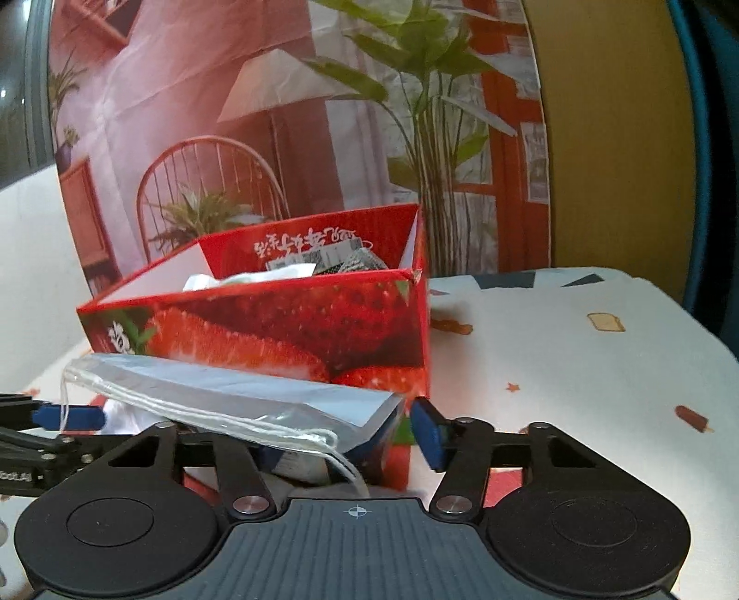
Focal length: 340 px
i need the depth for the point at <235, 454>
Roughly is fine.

0.07m

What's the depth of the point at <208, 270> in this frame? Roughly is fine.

0.47m

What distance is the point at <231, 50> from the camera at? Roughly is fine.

0.52m

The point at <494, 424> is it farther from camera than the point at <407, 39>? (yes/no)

No

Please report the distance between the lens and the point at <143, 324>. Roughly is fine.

0.24m

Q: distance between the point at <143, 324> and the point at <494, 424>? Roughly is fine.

0.29m

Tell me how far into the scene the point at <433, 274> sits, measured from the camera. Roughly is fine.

0.69m

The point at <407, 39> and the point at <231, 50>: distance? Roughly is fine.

0.36m

